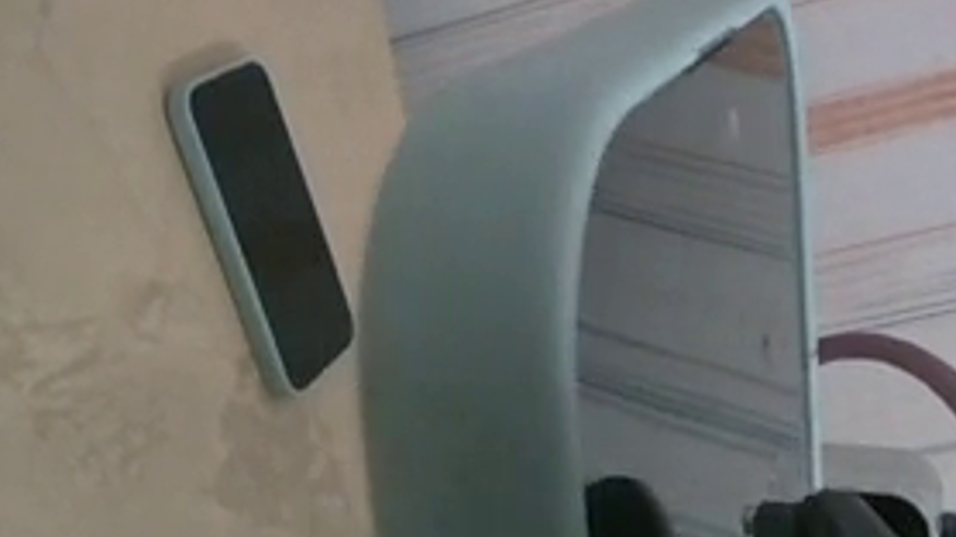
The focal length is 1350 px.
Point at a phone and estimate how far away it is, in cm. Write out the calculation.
Location: (225, 115)
Edges: (210, 75), (319, 376)
Size in the image = √((319 − 210)² + (376 − 75)²) = 320 px
True size ≈ 14.7 cm
Distance = focal length × true size / size in the image = 1350 × 14.7 / 320 = 62.0 cm
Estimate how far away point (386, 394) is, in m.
0.068
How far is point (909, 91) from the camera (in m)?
0.774
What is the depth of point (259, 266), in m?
0.599
